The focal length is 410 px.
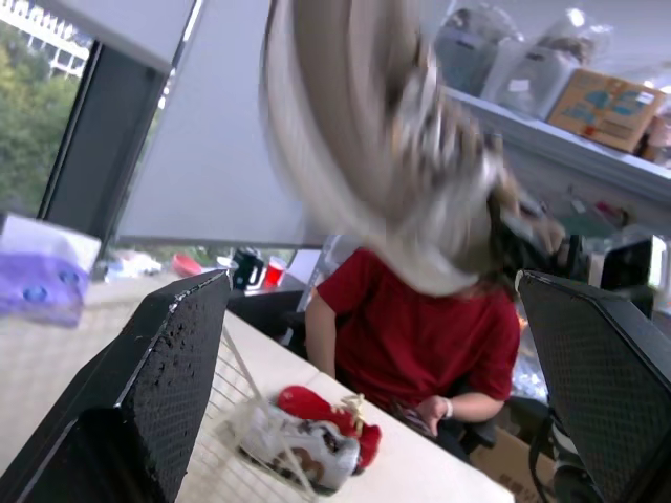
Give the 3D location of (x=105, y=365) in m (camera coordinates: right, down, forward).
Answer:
(-0.035, 0.017, 0.062)

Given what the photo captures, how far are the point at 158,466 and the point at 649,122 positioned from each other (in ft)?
5.08

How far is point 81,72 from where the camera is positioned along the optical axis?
0.89 metres

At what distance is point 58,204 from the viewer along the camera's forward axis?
34.00 inches

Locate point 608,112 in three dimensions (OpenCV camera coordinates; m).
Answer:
(0.840, -0.428, 1.255)

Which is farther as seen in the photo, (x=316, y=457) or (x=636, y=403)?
(x=316, y=457)

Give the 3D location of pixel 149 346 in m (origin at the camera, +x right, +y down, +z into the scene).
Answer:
(-0.029, 0.015, 0.064)

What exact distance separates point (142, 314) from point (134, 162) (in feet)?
3.04

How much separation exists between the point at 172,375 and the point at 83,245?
1.716ft

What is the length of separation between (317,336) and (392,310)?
0.611 ft

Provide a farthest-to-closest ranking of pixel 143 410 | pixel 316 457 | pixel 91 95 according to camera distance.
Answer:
pixel 91 95 > pixel 316 457 > pixel 143 410

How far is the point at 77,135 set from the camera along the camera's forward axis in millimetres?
862

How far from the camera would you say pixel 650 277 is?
10.45 inches

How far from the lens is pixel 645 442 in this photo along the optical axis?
6.4cm

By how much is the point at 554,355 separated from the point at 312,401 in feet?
1.69

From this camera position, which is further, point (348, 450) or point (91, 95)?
point (91, 95)

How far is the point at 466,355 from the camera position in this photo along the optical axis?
97.4cm

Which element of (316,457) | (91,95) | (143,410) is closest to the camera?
(143,410)

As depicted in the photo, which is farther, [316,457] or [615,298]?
[316,457]

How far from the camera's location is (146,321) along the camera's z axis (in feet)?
0.23

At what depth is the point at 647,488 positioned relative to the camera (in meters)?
0.07

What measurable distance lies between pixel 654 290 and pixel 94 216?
94.2 centimetres

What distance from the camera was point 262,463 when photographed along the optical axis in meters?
0.47
